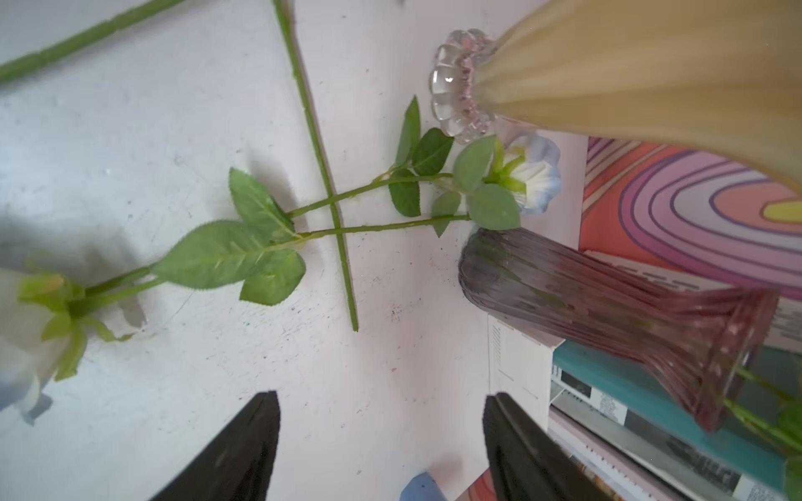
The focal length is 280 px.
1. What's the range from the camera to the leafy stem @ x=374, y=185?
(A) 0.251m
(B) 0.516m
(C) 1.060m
A
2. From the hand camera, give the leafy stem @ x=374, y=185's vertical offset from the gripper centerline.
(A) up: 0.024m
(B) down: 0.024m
A
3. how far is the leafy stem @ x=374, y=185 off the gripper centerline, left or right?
left: 0.014m
